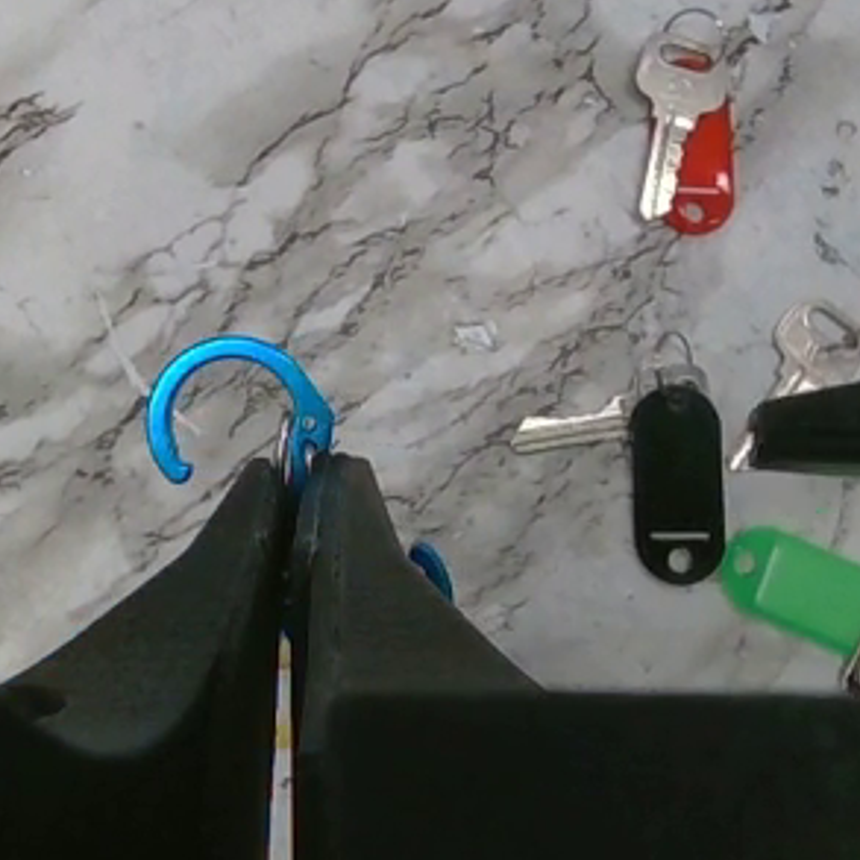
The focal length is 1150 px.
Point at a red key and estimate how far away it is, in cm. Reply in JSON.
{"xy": [708, 171], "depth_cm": 30.2}
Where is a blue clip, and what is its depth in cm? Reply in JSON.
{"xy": [309, 430], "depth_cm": 14.6}
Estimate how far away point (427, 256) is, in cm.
29.1
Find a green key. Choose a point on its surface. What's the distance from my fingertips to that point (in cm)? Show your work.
Where the fingertips would meet: at (301, 485), depth ≈ 14.9 cm
Green key: at (779, 576), depth ≈ 28.1 cm
Ahead = object depth - fingertip depth = 28.1 - 14.9 = 13.2 cm
Right of the fingertips ≈ 11.1 cm
Down from the fingertips ≈ 3.9 cm
Total distance = √(ahead² + right² + down²) = √(13.2² + 11.1² + 3.9²) = 17.7 cm
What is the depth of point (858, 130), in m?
0.313
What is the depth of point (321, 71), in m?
0.299
